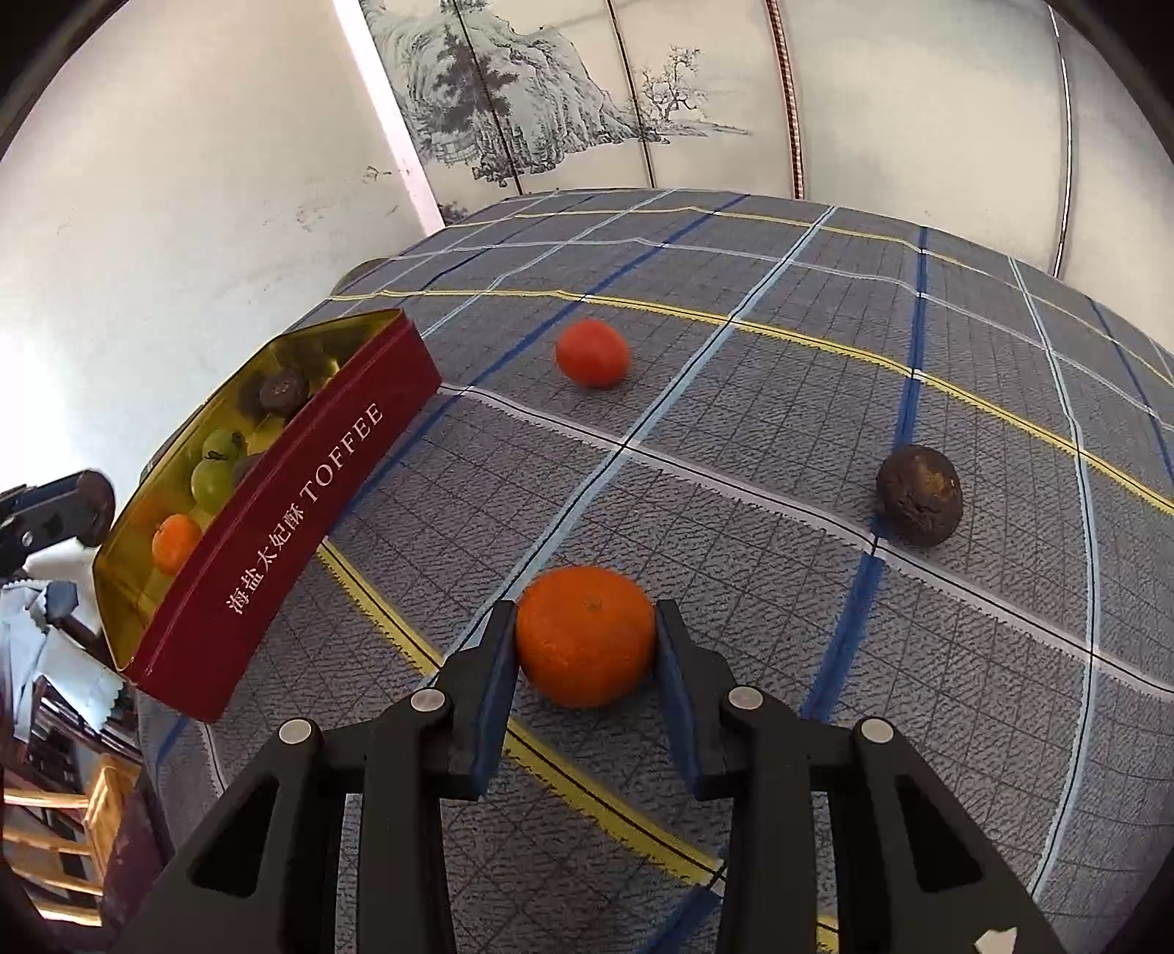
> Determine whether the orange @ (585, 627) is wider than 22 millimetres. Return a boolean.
true
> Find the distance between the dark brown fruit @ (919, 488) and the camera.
~112 millimetres
